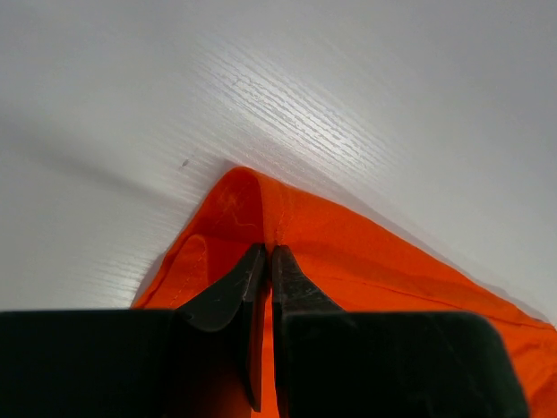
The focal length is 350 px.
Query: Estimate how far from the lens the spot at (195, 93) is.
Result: 15.6 centimeters
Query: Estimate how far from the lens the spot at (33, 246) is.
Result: 15.2 centimeters
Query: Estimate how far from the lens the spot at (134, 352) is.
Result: 3.1 centimeters
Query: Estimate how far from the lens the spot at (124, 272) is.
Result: 16.9 centimeters
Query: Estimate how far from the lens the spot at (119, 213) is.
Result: 16.0 centimeters
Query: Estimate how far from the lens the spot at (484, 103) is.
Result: 21.7 centimeters
